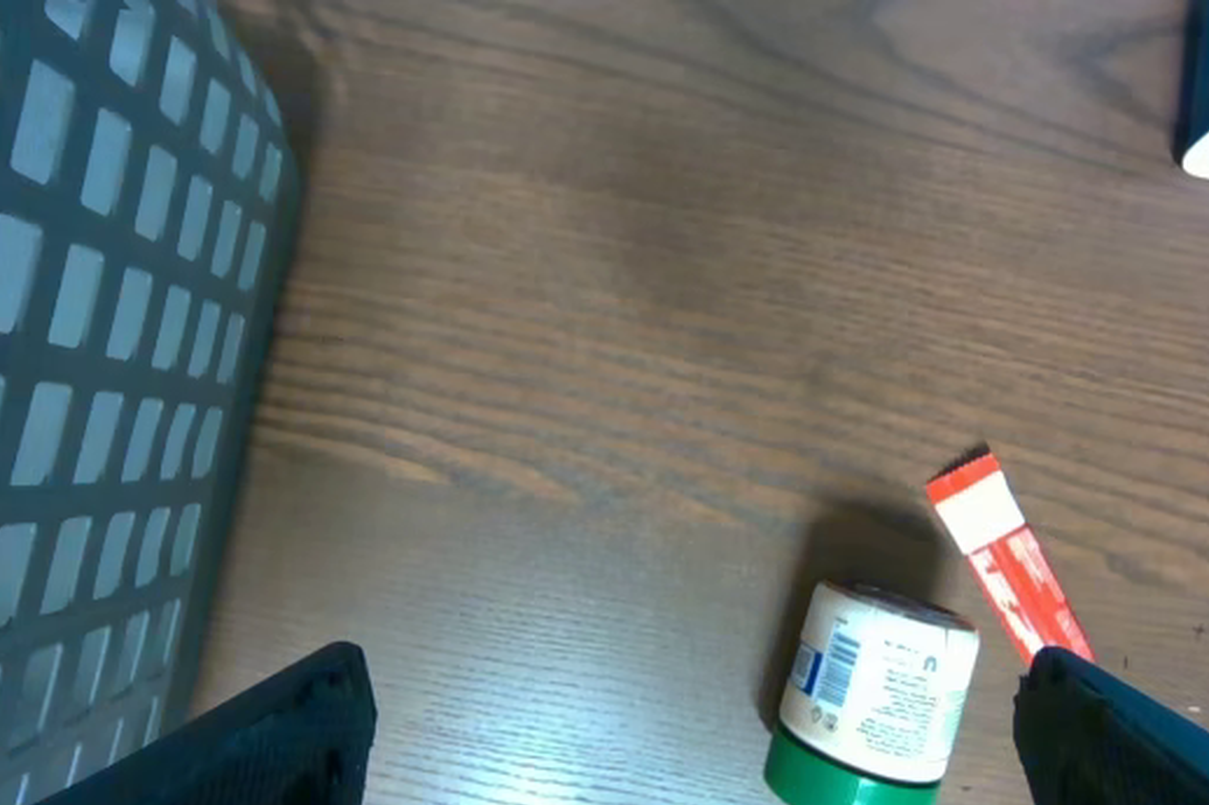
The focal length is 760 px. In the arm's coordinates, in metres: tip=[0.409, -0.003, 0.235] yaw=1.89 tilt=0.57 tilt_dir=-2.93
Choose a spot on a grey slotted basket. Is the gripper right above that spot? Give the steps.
Grey slotted basket: at (120, 187)
Going straight down, the gripper lands at: (648, 555)
Gap right in the picture ≈ -0.147 m
Gap up in the picture ≈ 0.107 m
Picture right, in the arm's axes = (cos(yaw), sin(yaw)) = (cos(1.89), sin(1.89)) = (-0.314, 0.949)
Picture up, in the arm's axes = (-sin(yaw), cos(yaw)) = (-0.949, -0.314)
Move = gap right * picture right + gap up * picture up = -0.147 * (-0.314, 0.949) + 0.107 * (-0.949, -0.314) = (-0.055, -0.173) m
New position = tip + move = (0.409, -0.003) + (-0.055, -0.173) = (0.354, -0.176) m
Distance to move = sqrt((-0.055)^2 + (-0.173)^2) = 0.182 m
Lined up (within 0.02 m)? 0.182 >= 0.02, so no
